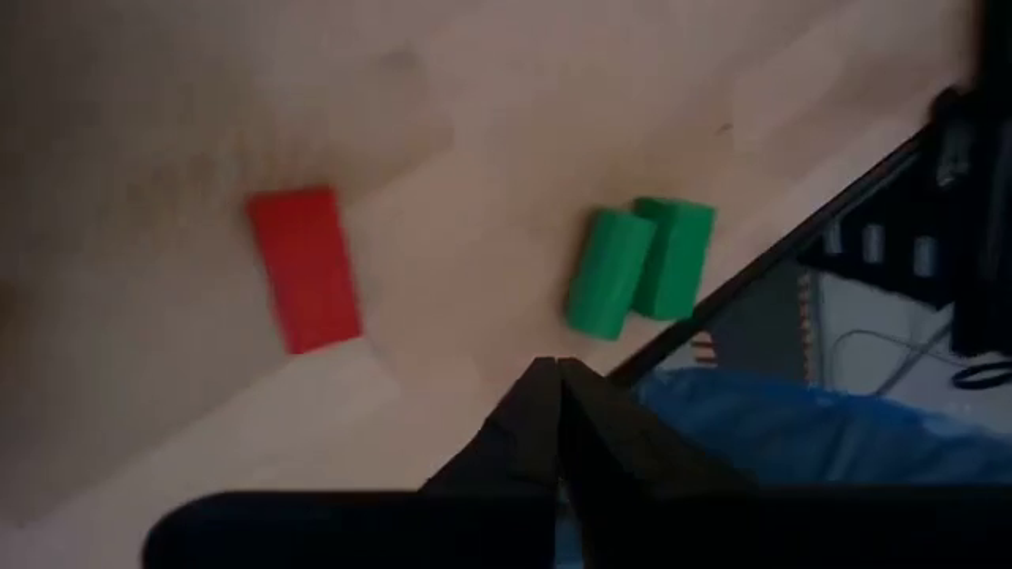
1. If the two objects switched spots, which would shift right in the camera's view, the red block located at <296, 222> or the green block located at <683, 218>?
The red block
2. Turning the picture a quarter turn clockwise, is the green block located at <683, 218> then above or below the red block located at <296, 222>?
Below
